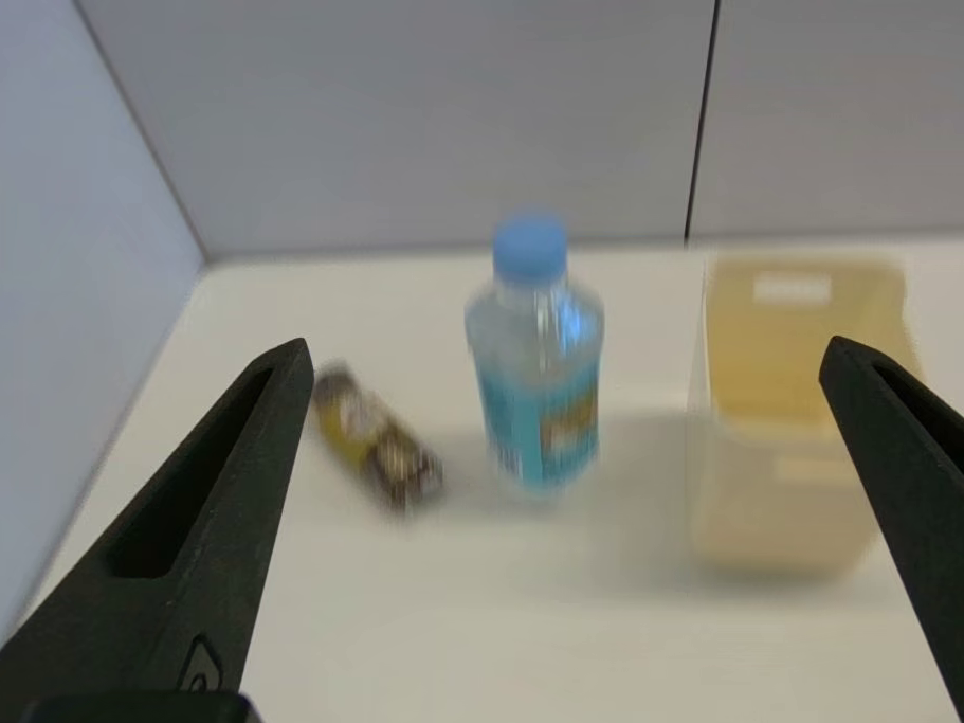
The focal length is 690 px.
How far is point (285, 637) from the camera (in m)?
0.36
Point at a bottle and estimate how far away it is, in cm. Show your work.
Position in the image: (535, 315)
Opposite edges: (472, 354), (600, 354)
Apparent size = 600 - 472 = 128 px
Real size ~ 6.2 cm
Depth = focal length * real size / apparent size = 690 * 6.2 / 128 = 33.4 cm
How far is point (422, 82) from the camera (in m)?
0.46
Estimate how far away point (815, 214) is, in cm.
53.7
